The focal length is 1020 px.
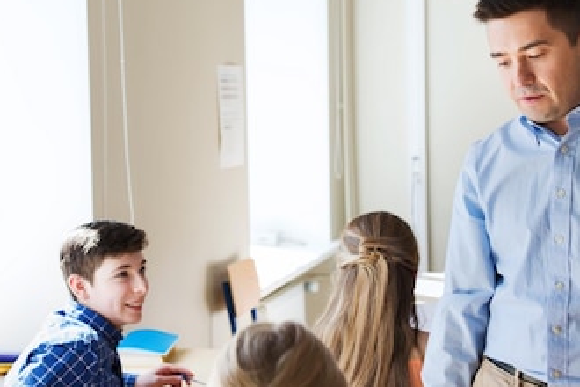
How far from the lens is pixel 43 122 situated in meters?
2.70

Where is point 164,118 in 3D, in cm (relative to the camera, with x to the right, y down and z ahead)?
(-39, -23, 317)

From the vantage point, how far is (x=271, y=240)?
535 centimetres

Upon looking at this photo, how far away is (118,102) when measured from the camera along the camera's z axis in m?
2.85

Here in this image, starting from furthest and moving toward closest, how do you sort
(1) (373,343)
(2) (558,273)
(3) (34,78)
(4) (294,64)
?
(4) (294,64)
(3) (34,78)
(1) (373,343)
(2) (558,273)

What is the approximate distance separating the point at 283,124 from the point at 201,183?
74.8 inches

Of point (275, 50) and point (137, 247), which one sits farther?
point (275, 50)

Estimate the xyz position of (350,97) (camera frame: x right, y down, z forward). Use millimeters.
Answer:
(334, -528, 5648)

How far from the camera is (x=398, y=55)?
5.58 metres

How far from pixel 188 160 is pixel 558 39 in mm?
1898

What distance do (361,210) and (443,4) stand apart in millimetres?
1209

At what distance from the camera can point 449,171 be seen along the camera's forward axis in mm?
5528

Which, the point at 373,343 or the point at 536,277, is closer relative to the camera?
the point at 536,277

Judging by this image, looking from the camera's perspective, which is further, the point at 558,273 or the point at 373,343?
the point at 373,343

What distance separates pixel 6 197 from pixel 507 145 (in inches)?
58.6

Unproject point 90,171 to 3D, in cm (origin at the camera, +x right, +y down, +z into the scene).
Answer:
(-53, -6, 269)

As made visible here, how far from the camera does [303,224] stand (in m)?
5.33

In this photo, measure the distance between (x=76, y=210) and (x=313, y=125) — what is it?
2.73 metres

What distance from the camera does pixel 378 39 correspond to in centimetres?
562

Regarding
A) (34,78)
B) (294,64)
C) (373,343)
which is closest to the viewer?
(373,343)

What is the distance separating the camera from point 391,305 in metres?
2.14

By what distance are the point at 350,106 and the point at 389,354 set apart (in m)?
3.66

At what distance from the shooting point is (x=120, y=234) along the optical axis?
229cm
